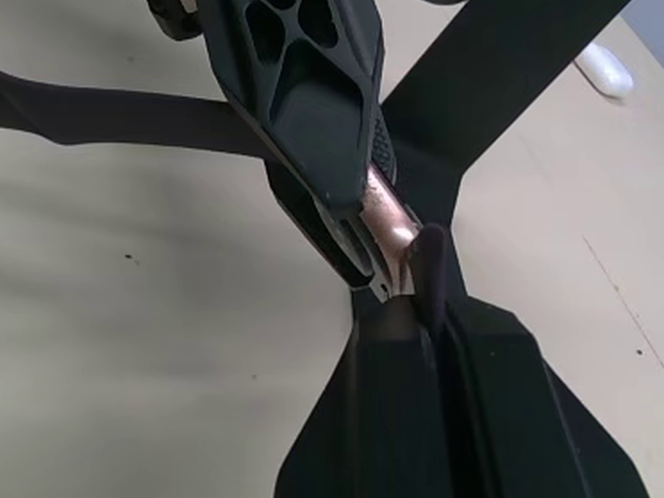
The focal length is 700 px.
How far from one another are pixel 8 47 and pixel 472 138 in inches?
6.79

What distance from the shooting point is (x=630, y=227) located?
1.385 feet

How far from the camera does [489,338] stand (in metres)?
0.07

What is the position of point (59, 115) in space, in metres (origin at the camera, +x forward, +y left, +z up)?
(0.135, 0.052, 0.026)

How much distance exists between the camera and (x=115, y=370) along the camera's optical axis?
0.17m

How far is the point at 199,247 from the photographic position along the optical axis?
0.703 ft

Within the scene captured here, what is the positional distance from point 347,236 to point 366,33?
0.112 ft

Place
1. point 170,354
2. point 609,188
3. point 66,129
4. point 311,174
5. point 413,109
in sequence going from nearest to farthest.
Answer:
point 311,174, point 66,129, point 170,354, point 413,109, point 609,188

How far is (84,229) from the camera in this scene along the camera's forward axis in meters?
0.20

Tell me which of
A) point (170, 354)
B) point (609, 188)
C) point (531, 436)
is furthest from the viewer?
point (609, 188)

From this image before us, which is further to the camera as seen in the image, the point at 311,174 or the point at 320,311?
the point at 320,311

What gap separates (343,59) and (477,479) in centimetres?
6.7

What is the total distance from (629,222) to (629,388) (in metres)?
0.15

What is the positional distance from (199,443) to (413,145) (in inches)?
6.28

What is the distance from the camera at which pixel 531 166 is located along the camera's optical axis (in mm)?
392

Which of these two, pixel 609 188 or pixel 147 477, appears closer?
pixel 147 477

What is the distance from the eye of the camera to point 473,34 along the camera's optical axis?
248 millimetres

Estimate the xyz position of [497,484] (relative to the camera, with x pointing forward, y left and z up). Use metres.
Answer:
(0.061, -0.014, -0.021)

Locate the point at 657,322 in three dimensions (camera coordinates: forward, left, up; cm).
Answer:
(36.1, -17.1, -3.8)

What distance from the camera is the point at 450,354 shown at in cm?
7.7

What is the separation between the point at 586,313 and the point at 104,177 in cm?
22.5

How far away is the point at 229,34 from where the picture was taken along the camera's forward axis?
0.349 ft

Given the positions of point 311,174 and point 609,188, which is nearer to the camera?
point 311,174
